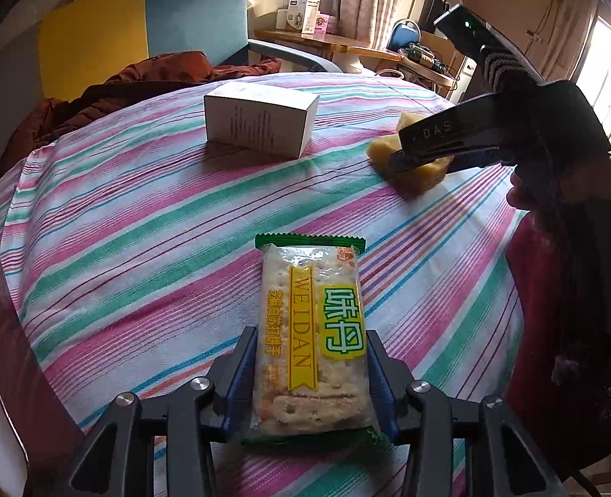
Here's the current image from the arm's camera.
The surface at (431, 244) appears at a camera distance of 18 cm.
Of the surface at (202, 92) and the surface at (278, 425), the one nearer the lens is the surface at (278, 425).
The photo places the surface at (264, 177) at a depth of 20 cm.
Seen from the camera, the surface at (202, 392) lies at a depth of 7 cm.
